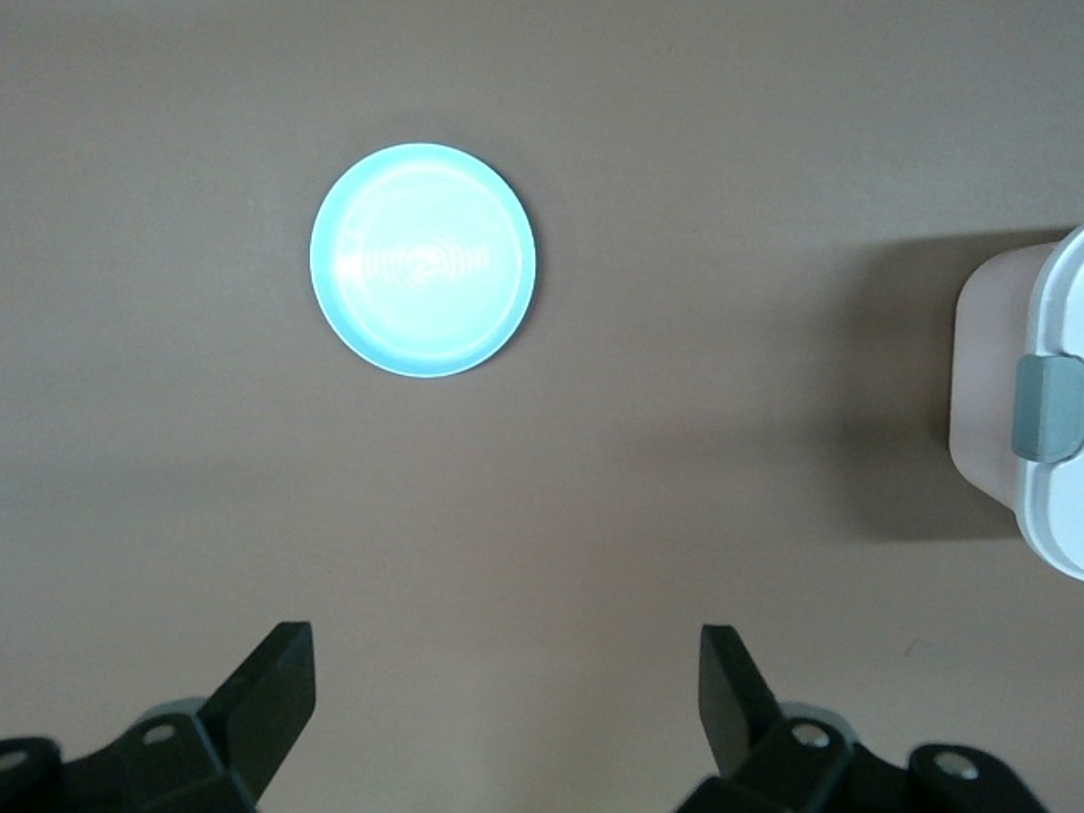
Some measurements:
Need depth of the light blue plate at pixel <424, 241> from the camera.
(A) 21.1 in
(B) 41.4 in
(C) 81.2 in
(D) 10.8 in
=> A
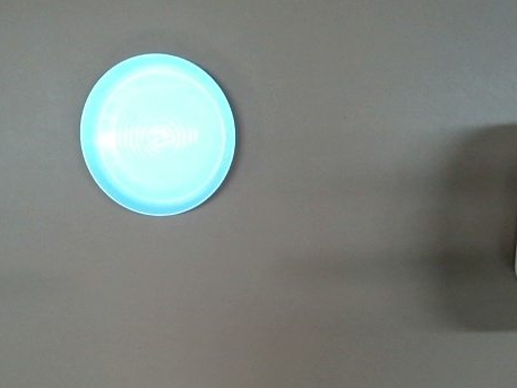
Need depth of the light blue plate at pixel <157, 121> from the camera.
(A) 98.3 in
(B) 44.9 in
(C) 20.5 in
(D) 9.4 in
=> C
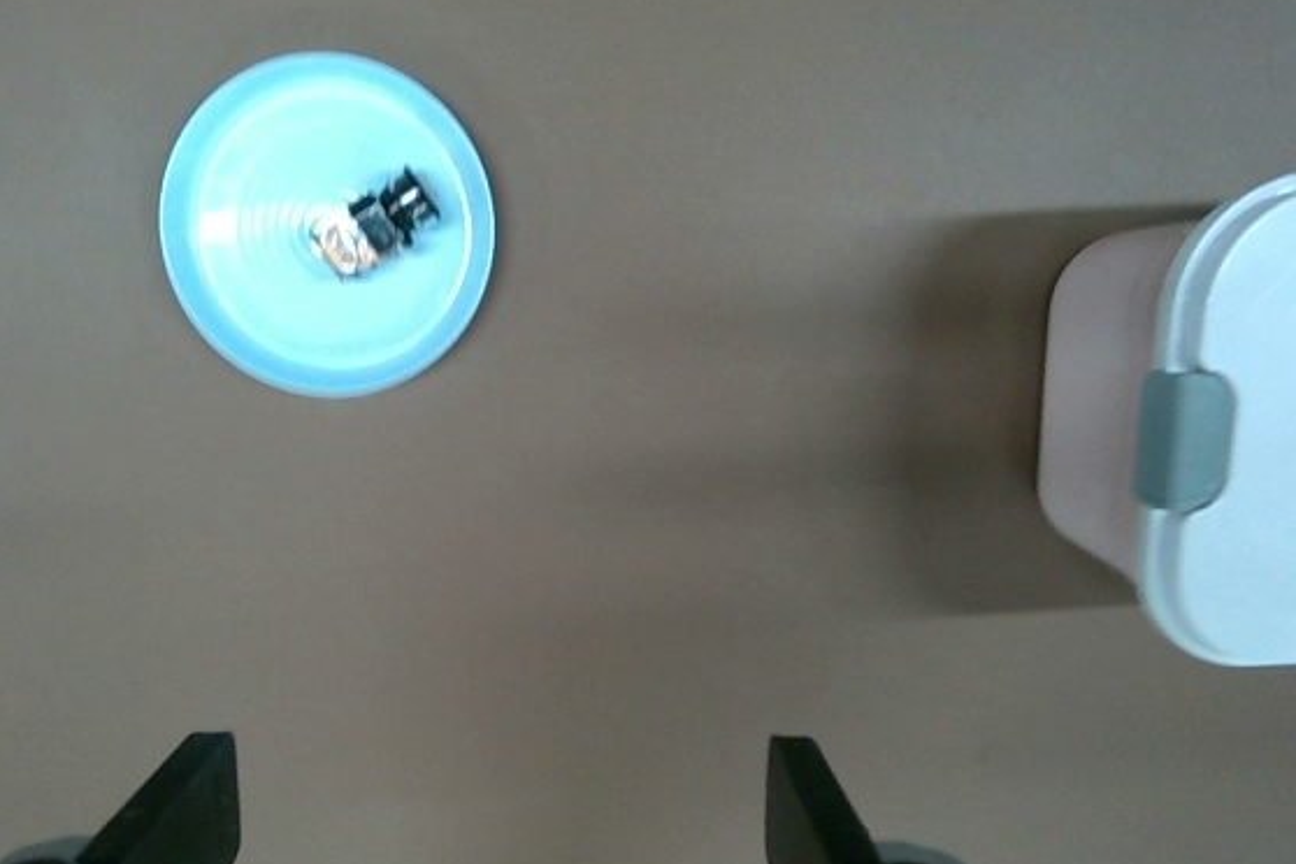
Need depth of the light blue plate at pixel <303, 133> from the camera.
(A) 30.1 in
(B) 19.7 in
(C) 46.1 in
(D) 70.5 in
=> B
